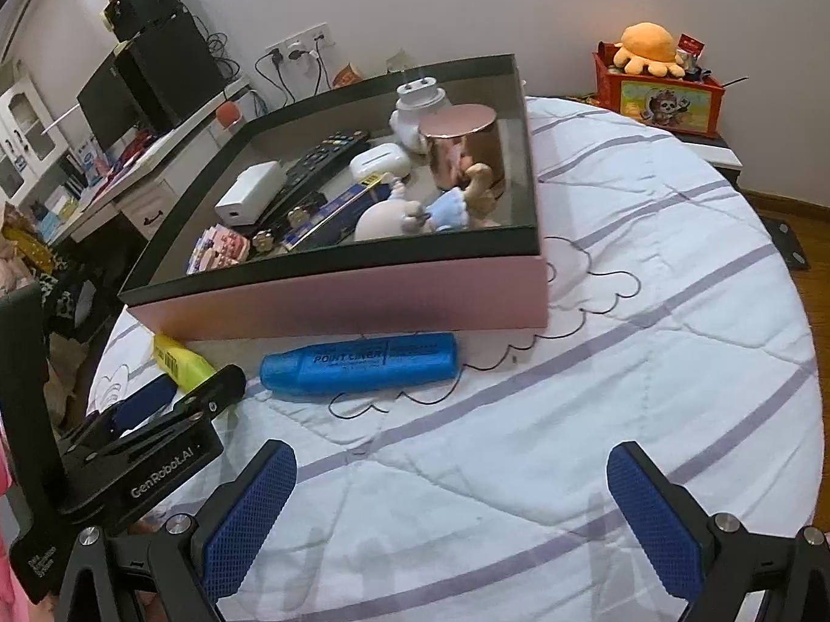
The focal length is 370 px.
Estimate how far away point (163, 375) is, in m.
0.203
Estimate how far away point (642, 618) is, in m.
0.093
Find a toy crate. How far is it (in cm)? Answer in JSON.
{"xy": [669, 103], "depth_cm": 67.7}
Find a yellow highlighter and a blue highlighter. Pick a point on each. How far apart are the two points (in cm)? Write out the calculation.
Yellow highlighter: pixel (189, 368), depth ≈ 18.7 cm
Blue highlighter: pixel (407, 359), depth ≈ 16.3 cm
Offset in the image plane ≈ 14.1 cm
Depth offset = 18.7 - 16.3 = 2.4 cm
Distance = √(offset in the image plane² + depth offset²) = √(14.1² + 2.4²) = 14.3 cm
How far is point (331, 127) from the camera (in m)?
0.312
